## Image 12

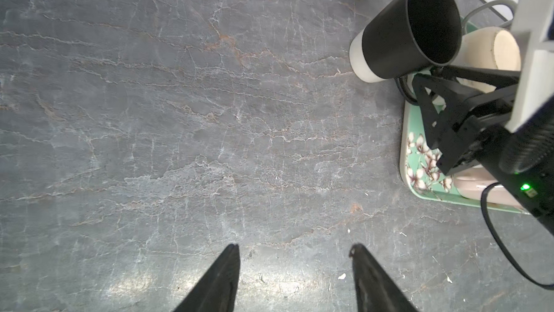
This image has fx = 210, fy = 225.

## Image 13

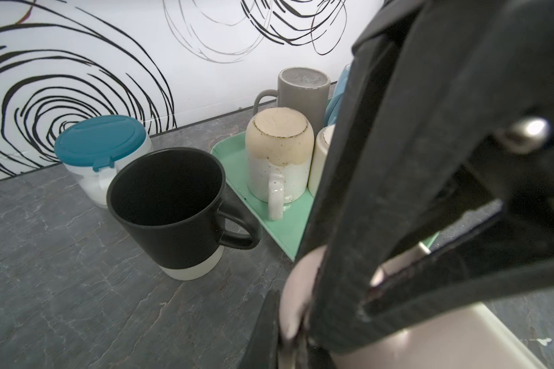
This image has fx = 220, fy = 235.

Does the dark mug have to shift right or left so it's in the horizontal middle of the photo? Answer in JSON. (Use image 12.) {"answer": "left"}
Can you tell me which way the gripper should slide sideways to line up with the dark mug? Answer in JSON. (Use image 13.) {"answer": "left"}
